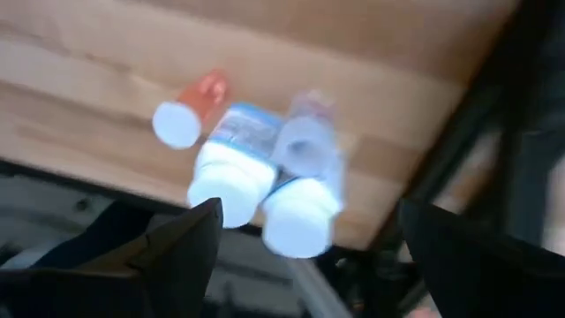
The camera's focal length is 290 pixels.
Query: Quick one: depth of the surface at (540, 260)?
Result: 6.1 centimeters
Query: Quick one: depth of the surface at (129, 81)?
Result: 21.7 centimeters
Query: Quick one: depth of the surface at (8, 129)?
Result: 26.0 centimeters
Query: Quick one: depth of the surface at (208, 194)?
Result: 16.5 centimeters
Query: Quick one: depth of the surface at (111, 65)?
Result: 21.0 centimeters
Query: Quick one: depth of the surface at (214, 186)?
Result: 16.2 centimeters
